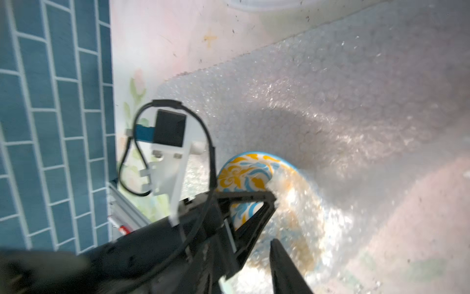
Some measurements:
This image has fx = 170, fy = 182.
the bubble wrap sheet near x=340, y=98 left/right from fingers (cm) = right: 9.7
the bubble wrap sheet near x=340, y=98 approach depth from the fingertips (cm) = 9.6
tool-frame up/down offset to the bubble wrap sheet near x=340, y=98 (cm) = up: 5.9
